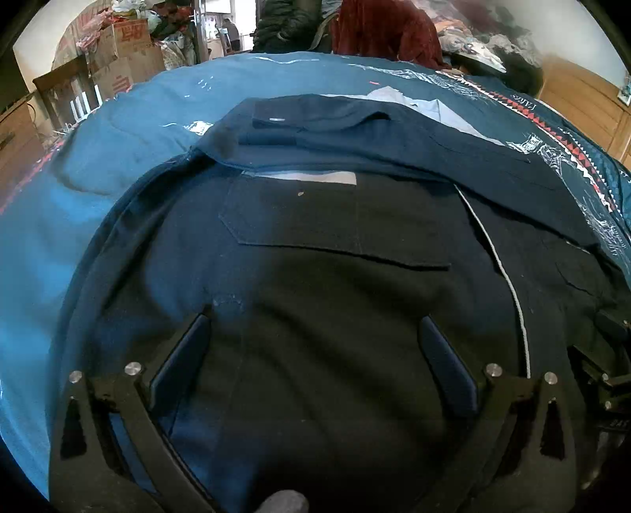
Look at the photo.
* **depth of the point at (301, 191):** 17.2 centimetres
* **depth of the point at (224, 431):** 7.9 centimetres
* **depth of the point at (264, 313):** 11.8 centimetres
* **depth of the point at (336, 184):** 17.8 centimetres
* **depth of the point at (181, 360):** 8.4 centimetres
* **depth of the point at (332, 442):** 7.7 centimetres
